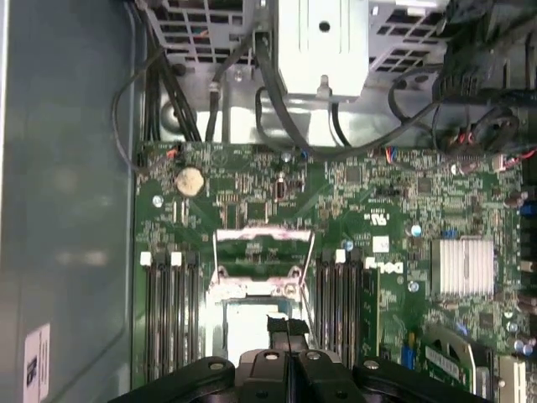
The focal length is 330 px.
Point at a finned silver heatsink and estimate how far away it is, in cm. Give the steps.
Pixel: (463, 262)
Edge pixels: (432, 267), (493, 267)
Span in the image = 493 - 432 = 61 px
Physical span ~ 4.7 cm
Depth = focal length * physical span / span in the image = 330 * 4.7 / 61 = 25.4 cm
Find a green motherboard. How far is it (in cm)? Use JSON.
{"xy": [361, 231], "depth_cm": 25.6}
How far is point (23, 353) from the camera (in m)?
0.122
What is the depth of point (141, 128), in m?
0.254
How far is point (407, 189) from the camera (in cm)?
25.8
